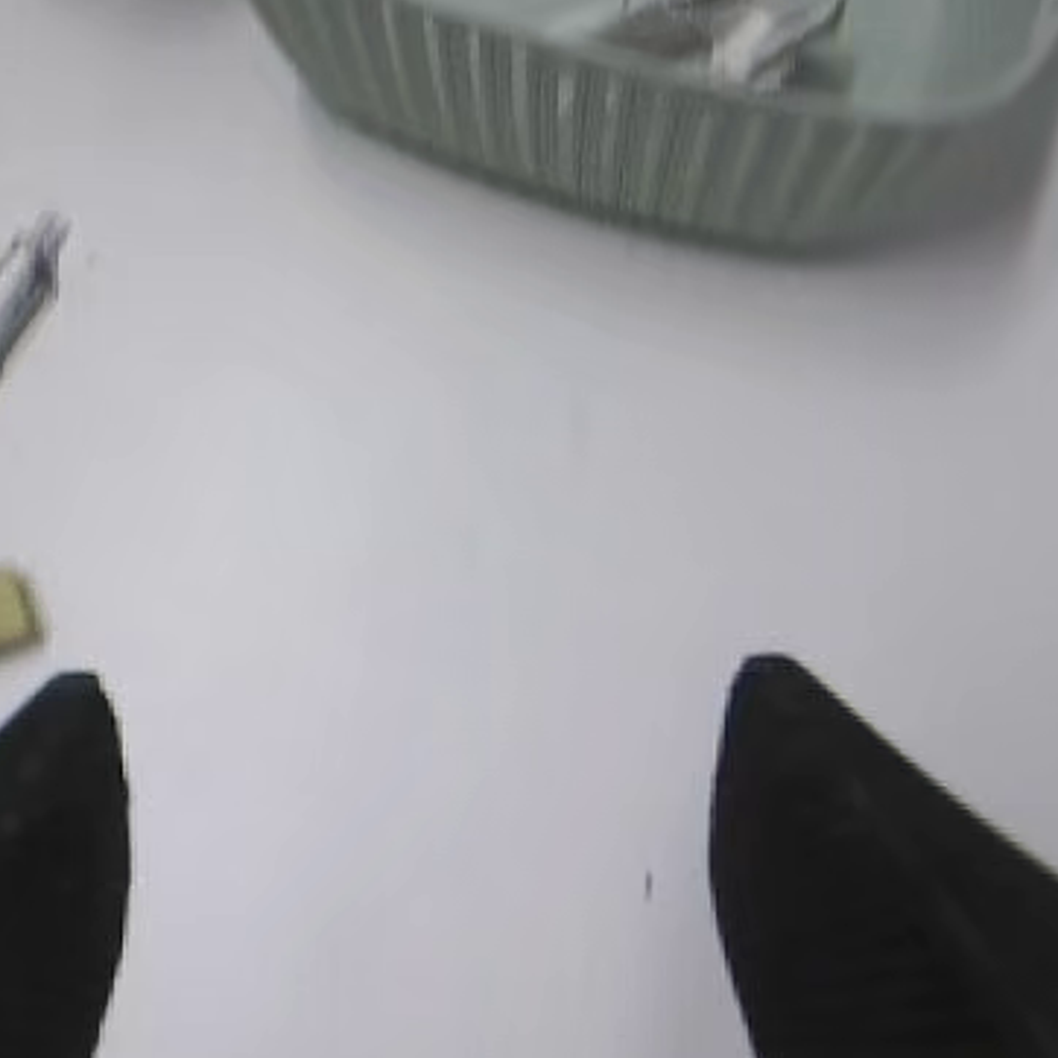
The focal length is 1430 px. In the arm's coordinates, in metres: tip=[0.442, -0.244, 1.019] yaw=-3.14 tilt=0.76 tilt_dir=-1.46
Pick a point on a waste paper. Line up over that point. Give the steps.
Waste paper: pixel (702, 27)
Going straight down, the gripper lands at: (502, 904)
Offset right in the image ≈ 0.060 m
Offset up in the image ≈ 0.225 m
Image right, in the arm's axes = (cos(yaw), sin(yaw)) = (cos(-3.14), sin(-3.14)) = (-1.000, -0.002)
Image up, in the arm's axes = (-sin(yaw), cos(yaw)) = (0.002, -1.000)
Move = offset right * image right + offset up * image up = 0.060 * (-1.000, -0.002) + 0.225 * (0.002, -1.000) = (-0.060, -0.225) m
New position = tip + move = (0.442, -0.244) + (-0.060, -0.225) = (0.382, -0.469) m
Distance to move = sqrt((-0.060)^2 + (-0.225)^2) = 0.233 m
Lined up before the move (within 0.02 m)? 0.233 >= 0.02, so no
